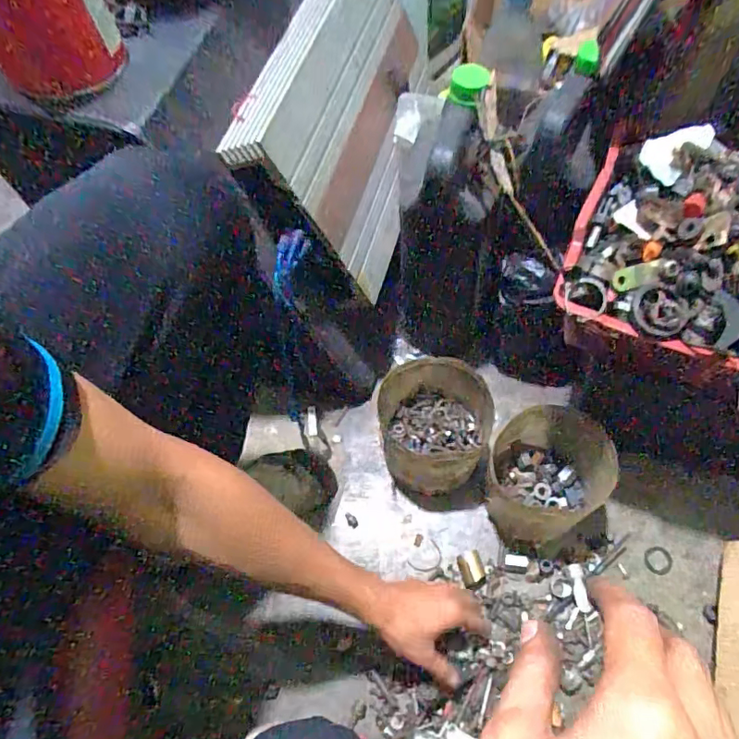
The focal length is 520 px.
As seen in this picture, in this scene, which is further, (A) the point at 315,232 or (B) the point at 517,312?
(B) the point at 517,312

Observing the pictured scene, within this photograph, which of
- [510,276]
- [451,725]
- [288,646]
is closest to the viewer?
[451,725]

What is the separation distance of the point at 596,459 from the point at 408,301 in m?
0.325

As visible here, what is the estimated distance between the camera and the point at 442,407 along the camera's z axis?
704mm

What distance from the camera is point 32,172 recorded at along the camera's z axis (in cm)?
57.2

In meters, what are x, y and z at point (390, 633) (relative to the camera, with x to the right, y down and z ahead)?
(0.021, 0.258, 0.480)

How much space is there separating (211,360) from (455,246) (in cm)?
35.5

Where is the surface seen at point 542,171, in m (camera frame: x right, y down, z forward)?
(0.215, -0.239, 0.643)

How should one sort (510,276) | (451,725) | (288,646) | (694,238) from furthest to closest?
(510,276)
(288,646)
(451,725)
(694,238)

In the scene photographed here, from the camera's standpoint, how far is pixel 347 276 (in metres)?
0.662

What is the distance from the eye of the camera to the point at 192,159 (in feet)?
1.847

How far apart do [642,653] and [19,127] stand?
63.1 cm

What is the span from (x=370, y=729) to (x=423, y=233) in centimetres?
58.8

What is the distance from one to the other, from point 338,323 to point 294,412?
15.3 cm

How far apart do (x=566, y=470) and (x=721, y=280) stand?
30.6cm

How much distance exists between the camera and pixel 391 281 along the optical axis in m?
0.702

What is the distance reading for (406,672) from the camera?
56.1cm

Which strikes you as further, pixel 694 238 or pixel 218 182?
pixel 218 182

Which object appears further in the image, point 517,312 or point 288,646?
point 517,312

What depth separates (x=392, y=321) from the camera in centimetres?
72.0

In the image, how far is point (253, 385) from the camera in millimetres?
755

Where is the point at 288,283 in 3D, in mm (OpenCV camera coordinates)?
(-93, -100, 662)

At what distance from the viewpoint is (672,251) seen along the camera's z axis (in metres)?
0.452
